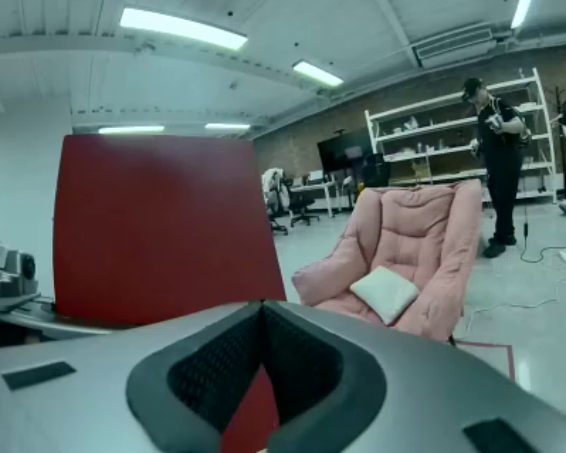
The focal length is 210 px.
How much farther than the spot at pixel (x=450, y=229) is the spot at pixel (x=152, y=93) from the camera, in feet? Use a full sentence. -> Relative to the camera, the spot at pixel (x=152, y=93) is deeper than the spot at pixel (x=450, y=229) by 6 feet.
distance the spot at pixel (x=450, y=229) and the spot at pixel (x=152, y=93)
I need it in feet. Use a full sentence. -> The spot at pixel (x=152, y=93) lies at a distance from the spot at pixel (x=450, y=229) of about 13 feet.
need distance the spot at pixel (x=265, y=125) to the spot at pixel (x=328, y=202)
I need it in feet. Use a full sentence. -> The straight-line distance between the spot at pixel (x=265, y=125) and the spot at pixel (x=328, y=202) is 9 feet.
